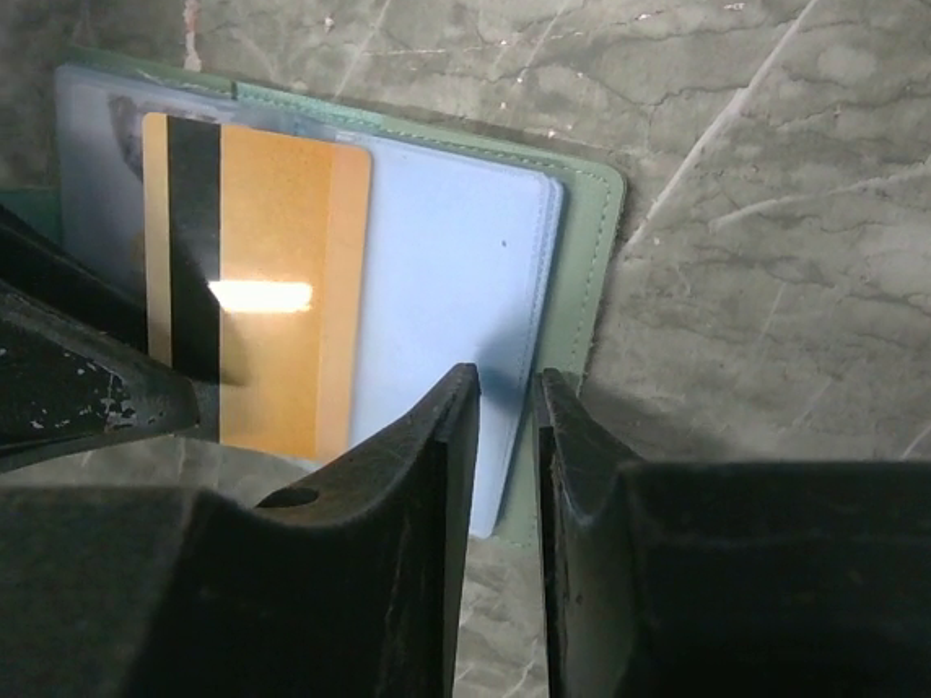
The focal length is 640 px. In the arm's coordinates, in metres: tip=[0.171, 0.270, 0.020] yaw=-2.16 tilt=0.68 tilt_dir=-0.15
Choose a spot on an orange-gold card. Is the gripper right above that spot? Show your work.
Orange-gold card: at (254, 213)
Going straight down, the gripper lands at: (522, 369)
Offset right in the image ~ -0.065 m
Offset up in the image ~ 0.035 m
Image right, in the arm's axes = (cos(yaw), sin(yaw)) = (cos(-2.16), sin(-2.16)) = (-0.556, -0.831)
Image up, in the arm's axes = (-sin(yaw), cos(yaw)) = (0.831, -0.556)
Move = offset right * image right + offset up * image up = -0.065 * (-0.556, -0.831) + 0.035 * (0.831, -0.556) = (0.065, 0.035) m
New position = tip + move = (0.171, 0.270) + (0.065, 0.035) = (0.236, 0.305) m
Length of the move = sqrt(0.065**2 + 0.035**2) = 0.074 m
Lined up (within 0.02 m)? 0.074 >= 0.02, so no
